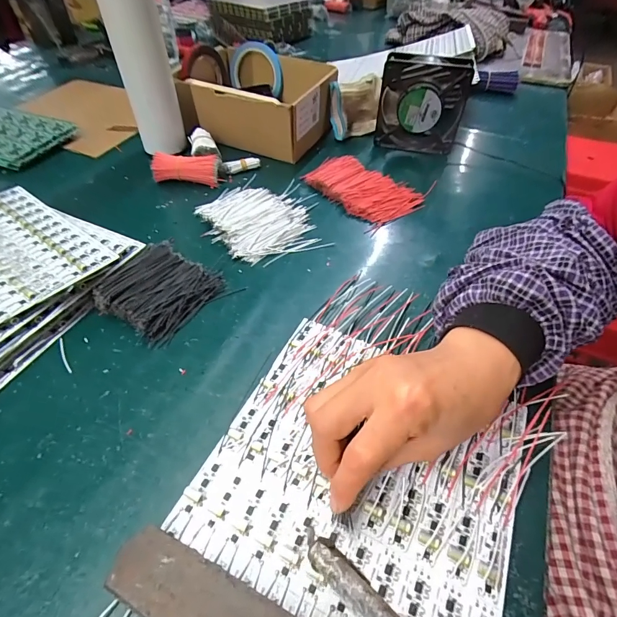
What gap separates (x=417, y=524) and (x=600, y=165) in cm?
131.4

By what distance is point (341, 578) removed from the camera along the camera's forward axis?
16.9cm

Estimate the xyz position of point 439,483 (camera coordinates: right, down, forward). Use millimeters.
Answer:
(89, 119, 249)

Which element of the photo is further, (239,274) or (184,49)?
(184,49)

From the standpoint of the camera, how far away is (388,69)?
508 mm

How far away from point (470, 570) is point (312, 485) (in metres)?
0.104

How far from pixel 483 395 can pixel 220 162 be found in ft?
1.507

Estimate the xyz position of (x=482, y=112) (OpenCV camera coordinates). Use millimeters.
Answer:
(311, -350, 658)

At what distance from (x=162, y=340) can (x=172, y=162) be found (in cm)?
28.6

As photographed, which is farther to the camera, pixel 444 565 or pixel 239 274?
pixel 239 274

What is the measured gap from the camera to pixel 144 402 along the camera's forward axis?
290mm

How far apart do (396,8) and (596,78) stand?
1611 mm

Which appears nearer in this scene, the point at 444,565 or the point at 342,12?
the point at 444,565

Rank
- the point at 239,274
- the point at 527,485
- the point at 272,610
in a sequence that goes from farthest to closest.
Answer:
the point at 239,274 > the point at 527,485 > the point at 272,610

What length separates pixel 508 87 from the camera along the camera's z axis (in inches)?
28.62

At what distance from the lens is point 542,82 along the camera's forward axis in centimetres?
78.2

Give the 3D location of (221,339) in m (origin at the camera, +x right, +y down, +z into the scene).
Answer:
(-0.079, 0.028, 0.333)

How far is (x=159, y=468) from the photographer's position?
256mm

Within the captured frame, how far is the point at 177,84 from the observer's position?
0.560 m

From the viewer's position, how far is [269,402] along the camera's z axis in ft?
0.940

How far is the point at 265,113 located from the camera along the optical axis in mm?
516

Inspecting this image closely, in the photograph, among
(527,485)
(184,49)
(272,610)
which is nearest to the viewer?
(272,610)

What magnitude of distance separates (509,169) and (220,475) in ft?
1.840
